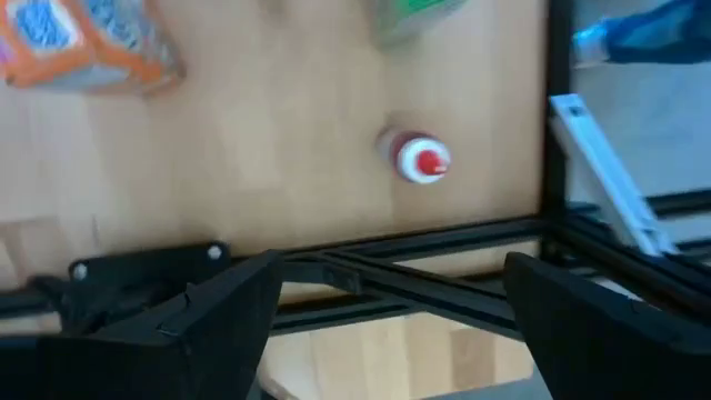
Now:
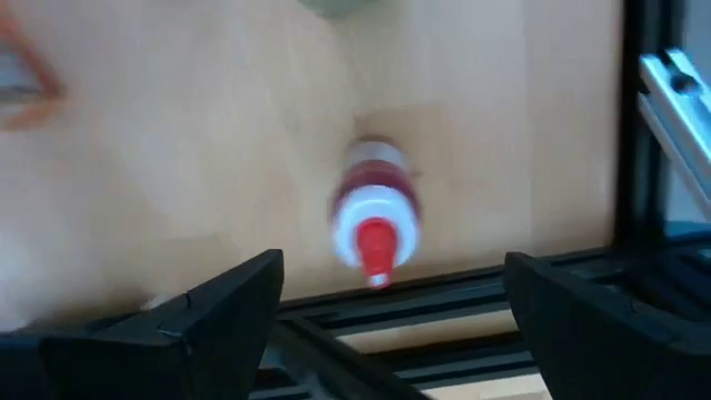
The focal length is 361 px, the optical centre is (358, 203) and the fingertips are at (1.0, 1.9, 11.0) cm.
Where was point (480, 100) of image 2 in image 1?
[464, 109]
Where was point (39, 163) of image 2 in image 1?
[154, 124]
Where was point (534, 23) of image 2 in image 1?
[497, 68]
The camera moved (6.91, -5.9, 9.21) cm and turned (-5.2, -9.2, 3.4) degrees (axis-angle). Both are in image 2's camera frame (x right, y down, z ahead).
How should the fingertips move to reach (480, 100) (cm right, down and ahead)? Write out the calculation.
In image 1: (464, 109)
Lens distortion: small
Without the rotation = (464, 109) rotated by (5.2, 9.2, -3.4) degrees = (528, 57)
Disparity in x = 528 - 480 = 48 px
Pixels from centre = 528 - 358 = 170 px
Depth = (focal length * move right - pixels from centre * move ahead) / disparity = (361 * 6.91 - 170 * 9.21) / 48 = (2494.51 - 1565.7) / 48 = 928.81 / 48 = 19.4 cm
Right of the camera = (x - centre x) * depth / focal length = (480 - 358) * 19.4 / 361 = 6.6 cm
Down from the camera = (y - centre y) * depth / focal length = (100 - 203) * 19.4 / 361 = -5.5 cm
From the fingertips = (right, down, depth) - fingertips = (6.6, -5.5, 19.4) - (1.0, 1.9, 11.0) = (5.6, -7.4, 8.4) cm
If I closed now, would that point be between the fingertips? no
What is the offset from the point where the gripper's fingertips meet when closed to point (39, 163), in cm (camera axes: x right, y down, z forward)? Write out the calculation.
In image 1: (154, 124)
Lens distortion: small
Without the rotation = (154, 124) rotated by (5.2, 9.2, -3.4) degrees = (216, 106)
Disparity in x = 216 - 39 = 177 px
Pixels from centre = 216 - 358 = -142 px
Depth = (focal length * move right - pixels from centre * move ahead) / disparity = (361 * 6.91 - (-142) * 9.21) / 177 = (2494.51 - (-1307.82)) / 177 = 3802.33 / 177 = 21.5 cm
Right of the camera ~ -19.3 cm
Down from the camera ~ -2.4 cm
From the fingertips = (right, down, depth) - fingertips = (-19.3, -2.4, 21.5) - (1.0, 1.9, 11.0) = (-20.3, -4.3, 10.5) cm
If I closed now, would that point be between the fingertips? no
